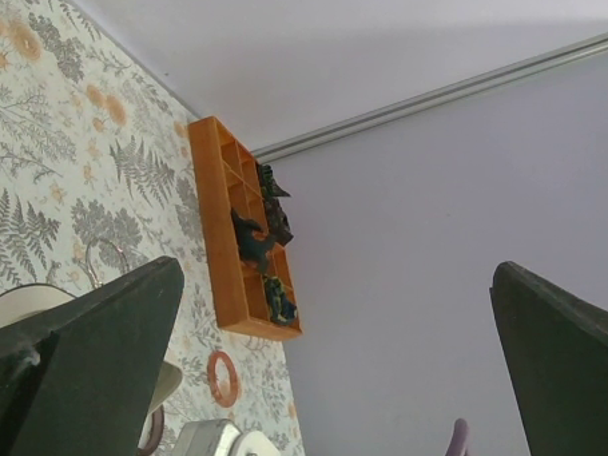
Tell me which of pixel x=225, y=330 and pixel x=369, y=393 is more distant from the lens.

Pixel x=369, y=393

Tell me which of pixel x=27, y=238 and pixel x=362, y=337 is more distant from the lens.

Pixel x=362, y=337

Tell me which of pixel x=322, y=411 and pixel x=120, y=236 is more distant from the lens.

Pixel x=322, y=411

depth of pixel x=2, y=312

29.0 centimeters

